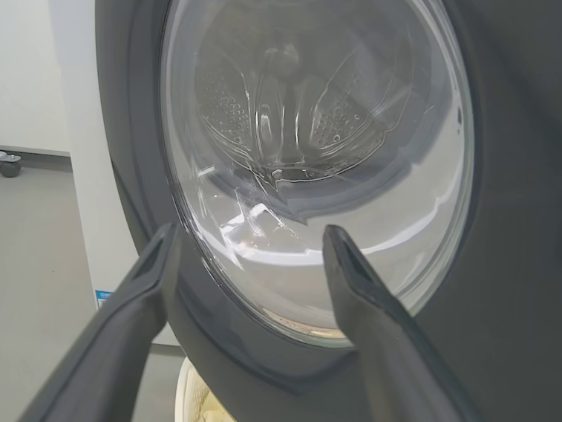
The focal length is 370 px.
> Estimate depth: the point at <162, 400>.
21.9 in
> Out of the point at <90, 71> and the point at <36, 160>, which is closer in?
the point at <90, 71>
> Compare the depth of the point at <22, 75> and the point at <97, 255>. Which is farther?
the point at <22, 75>
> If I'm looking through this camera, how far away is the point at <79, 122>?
15.7 in
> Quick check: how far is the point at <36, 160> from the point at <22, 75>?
11.8 in
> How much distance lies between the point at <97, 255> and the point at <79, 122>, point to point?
7.8 in
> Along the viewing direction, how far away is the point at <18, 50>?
32.9 in
